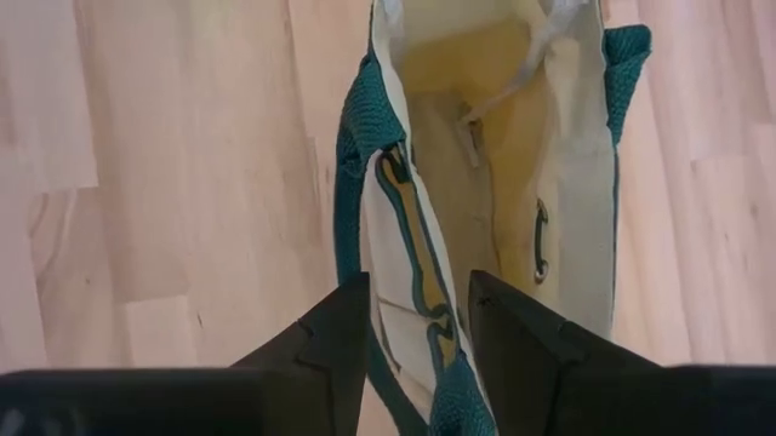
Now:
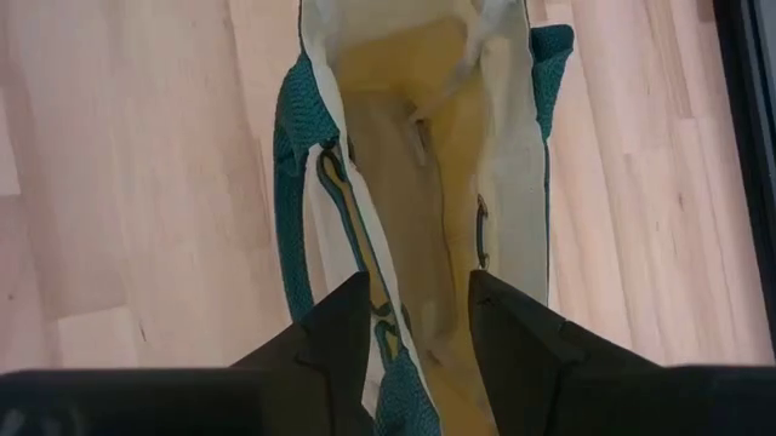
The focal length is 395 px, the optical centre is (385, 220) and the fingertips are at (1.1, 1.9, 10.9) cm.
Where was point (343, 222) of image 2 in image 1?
[399, 224]
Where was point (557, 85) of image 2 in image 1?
[631, 89]
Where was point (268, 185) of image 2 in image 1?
[324, 185]
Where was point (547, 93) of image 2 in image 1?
[620, 98]
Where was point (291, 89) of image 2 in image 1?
[360, 92]
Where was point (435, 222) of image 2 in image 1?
[486, 225]
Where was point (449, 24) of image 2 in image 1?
[512, 26]
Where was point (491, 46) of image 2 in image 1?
[557, 48]
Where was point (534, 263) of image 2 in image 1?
[598, 271]
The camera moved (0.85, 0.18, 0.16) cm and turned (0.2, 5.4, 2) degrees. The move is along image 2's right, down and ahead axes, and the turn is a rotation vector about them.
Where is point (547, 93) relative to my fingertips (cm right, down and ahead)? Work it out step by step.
In image 1: (620, 98)
Lens distortion: small, but the parallax is too slight for a reliable depth
Depth by eye ≈ 13.5 cm
Right of the camera = (x - centre x) * depth / focal length = (547 - 385) * 13.5 / 395 = 5.5 cm
Down from the camera = (y - centre y) * depth / focal length = (93 - 220) * 13.5 / 395 = -4.3 cm
Offset = (right, down, depth) - fingertips = (5.5, -4.3, 13.5) - (1.1, 1.9, 10.9) = (4.4, -6.2, 2.6) cm
Between the fingers? no
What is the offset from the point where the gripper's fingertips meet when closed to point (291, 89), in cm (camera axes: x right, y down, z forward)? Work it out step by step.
In image 1: (360, 92)
Lens distortion: small
Without the rotation = (360, 92) rotated by (-0.2, -5.4, -2) degrees = (318, 94)
Shift in x = 318 - 291 = 27 px
Pixels from centre = 318 - 385 = -67 px
Depth = (focal length * move right - pixels from centre * move ahead) / shift = (395 * 0.85 - (-67) * 0.16) / 27 = (335.75 - (-10.72)) / 27 = 346.47 / 27 = 12.8 cm
Right of the camera = (x - centre x) * depth / focal length = (291 - 385) * 12.8 / 395 = -3.0 cm
Down from the camera = (y - centre y) * depth / focal length = (89 - 220) * 12.8 / 395 = -4.2 cm
Offset = (right, down, depth) - fingertips = (-3.0, -4.2, 12.8) - (1.1, 1.9, 10.9) = (-4.1, -6.1, 1.9) cm
Between the fingers? no
